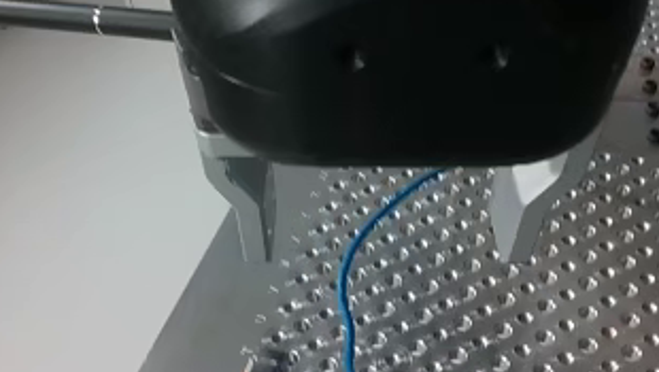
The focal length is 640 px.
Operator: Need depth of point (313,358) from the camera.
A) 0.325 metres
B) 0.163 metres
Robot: A) 0.325 metres
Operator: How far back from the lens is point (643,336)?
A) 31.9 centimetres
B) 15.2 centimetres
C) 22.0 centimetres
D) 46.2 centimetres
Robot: A) 31.9 centimetres
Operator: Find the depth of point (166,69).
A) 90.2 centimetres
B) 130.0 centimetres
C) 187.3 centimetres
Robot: C) 187.3 centimetres
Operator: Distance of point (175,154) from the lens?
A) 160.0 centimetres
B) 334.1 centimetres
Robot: A) 160.0 centimetres
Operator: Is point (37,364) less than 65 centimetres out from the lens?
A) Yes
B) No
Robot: B) No
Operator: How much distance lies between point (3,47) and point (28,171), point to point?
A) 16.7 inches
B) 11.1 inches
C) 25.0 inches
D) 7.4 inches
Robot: C) 25.0 inches
